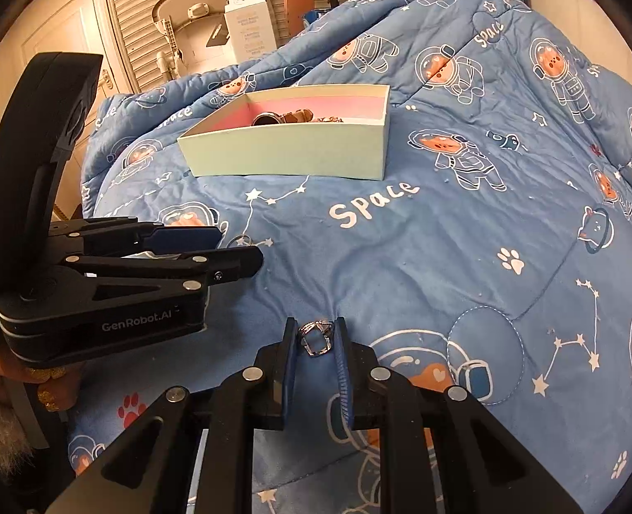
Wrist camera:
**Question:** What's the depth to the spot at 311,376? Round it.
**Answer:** About 11 centimetres.

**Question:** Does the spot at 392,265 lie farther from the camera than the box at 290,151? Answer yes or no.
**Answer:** No.

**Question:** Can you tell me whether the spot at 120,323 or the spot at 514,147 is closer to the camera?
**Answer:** The spot at 120,323.

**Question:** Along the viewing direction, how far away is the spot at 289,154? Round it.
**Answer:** About 20 centimetres.

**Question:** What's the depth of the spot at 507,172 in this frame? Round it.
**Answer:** About 19 centimetres.

